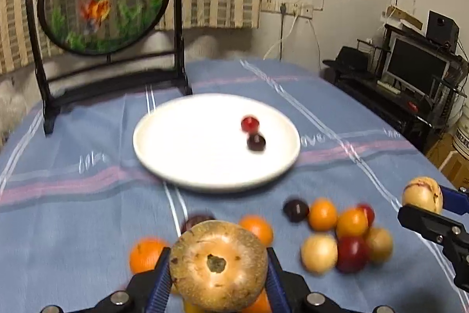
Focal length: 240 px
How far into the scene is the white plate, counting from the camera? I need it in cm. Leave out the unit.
38.8
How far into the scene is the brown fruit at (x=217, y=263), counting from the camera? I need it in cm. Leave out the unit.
10.0
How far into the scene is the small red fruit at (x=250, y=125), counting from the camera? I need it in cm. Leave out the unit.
39.4
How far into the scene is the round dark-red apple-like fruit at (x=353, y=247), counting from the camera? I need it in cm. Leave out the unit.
21.2
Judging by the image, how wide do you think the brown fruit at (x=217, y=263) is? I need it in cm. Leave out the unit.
4.4
